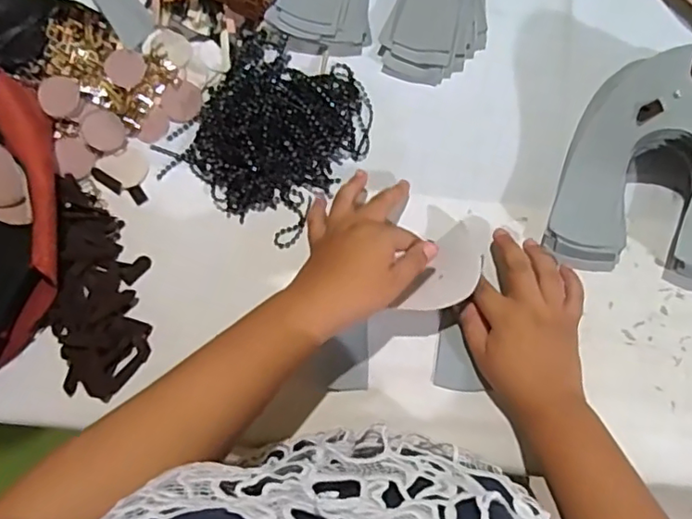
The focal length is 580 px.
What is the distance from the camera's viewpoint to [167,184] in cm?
52.7

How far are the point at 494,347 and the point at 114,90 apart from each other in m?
0.40

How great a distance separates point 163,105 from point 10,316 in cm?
21.7

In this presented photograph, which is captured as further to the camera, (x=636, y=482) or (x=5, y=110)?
(x=5, y=110)

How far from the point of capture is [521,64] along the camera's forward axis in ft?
1.68

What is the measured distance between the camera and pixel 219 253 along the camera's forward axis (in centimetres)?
50.5

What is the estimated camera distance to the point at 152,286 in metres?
0.51

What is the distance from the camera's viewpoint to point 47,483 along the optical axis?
1.062 feet

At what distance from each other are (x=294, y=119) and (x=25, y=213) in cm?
22.7

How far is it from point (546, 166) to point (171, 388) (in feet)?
1.14

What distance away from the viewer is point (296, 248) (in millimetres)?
498

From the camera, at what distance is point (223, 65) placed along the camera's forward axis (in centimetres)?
53.5

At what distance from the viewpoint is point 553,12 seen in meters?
0.52

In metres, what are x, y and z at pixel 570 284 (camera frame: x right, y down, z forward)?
(0.178, 0.019, 0.443)

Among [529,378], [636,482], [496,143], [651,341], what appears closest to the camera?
[636,482]

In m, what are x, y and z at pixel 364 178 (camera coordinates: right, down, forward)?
(0.017, -0.068, 0.478)

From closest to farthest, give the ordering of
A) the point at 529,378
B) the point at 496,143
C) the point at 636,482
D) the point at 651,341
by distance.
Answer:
the point at 636,482 < the point at 529,378 < the point at 651,341 < the point at 496,143

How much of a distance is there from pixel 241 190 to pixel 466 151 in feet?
0.65

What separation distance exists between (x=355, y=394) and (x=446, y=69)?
294mm

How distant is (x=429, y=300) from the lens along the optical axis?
17.83 inches

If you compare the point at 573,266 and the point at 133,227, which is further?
the point at 133,227

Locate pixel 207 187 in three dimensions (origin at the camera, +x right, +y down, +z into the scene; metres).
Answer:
(-0.119, -0.064, 0.518)
